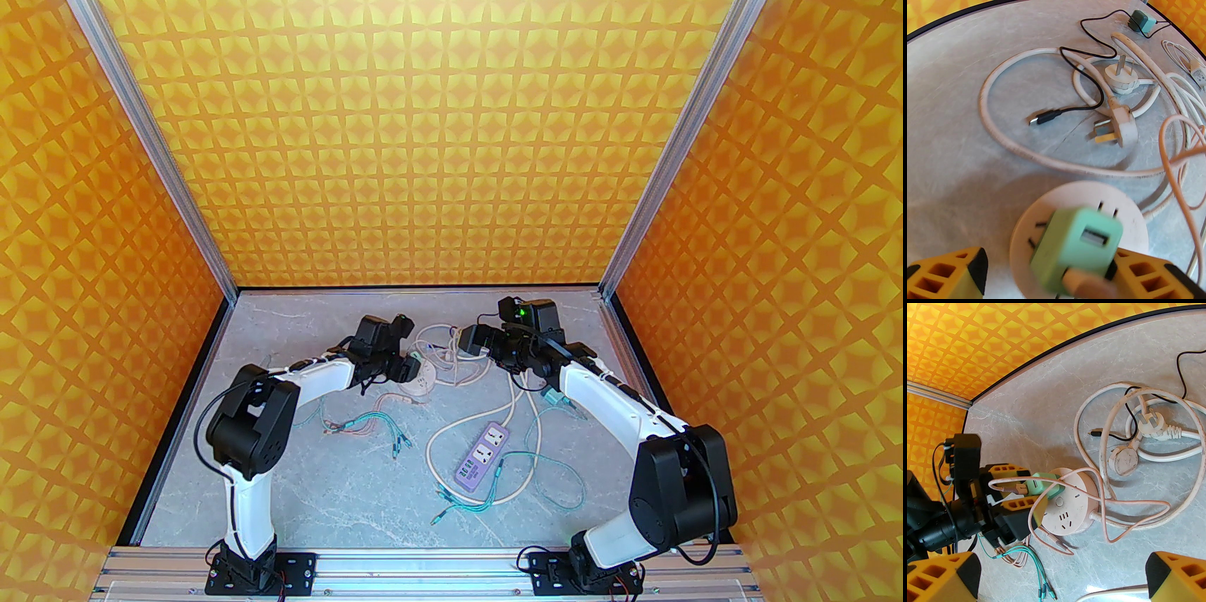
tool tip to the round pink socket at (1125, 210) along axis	2.9 centimeters
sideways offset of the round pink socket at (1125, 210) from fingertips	right: 6.8 centimeters
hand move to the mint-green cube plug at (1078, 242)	right: 2.0 centimeters; up: 2.1 centimeters; back: 1.5 centimeters
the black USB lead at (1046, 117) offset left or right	right: 1.7 centimeters
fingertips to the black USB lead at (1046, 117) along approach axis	9.9 centimeters
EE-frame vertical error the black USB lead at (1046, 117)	up: 3.7 centimeters
